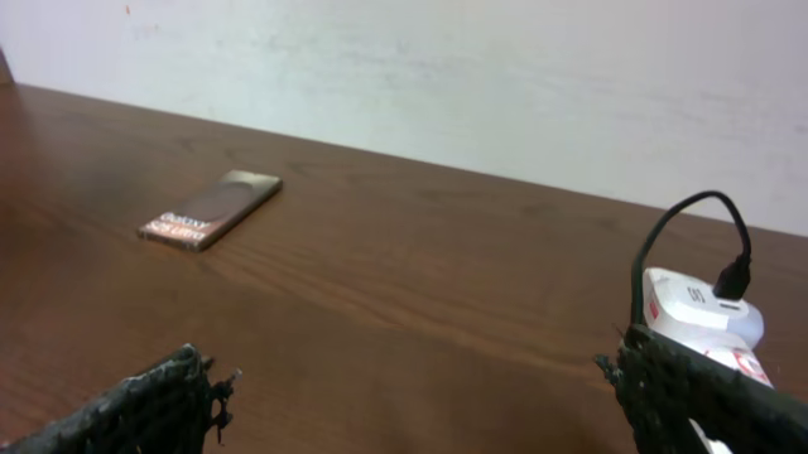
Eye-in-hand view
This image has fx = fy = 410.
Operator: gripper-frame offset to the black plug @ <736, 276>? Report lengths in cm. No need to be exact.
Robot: right: 24 centimetres, down: 8 centimetres and forward: 18 centimetres
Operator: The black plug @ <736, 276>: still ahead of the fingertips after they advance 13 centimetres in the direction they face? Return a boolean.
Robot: true
